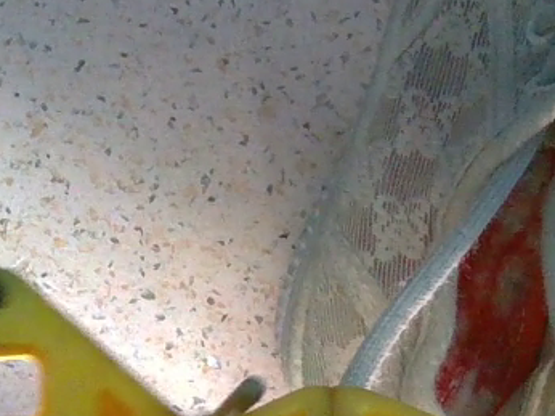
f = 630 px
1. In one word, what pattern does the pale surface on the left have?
Speckled
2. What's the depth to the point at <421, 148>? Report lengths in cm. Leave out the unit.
13.7
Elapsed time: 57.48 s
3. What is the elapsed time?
57.48 seconds
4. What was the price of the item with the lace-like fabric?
The photo cannot show that.
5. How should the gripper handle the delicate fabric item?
It should grasp the fabric gently and avoid snagging or pulling it.
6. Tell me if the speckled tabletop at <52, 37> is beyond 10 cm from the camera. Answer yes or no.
Yes.
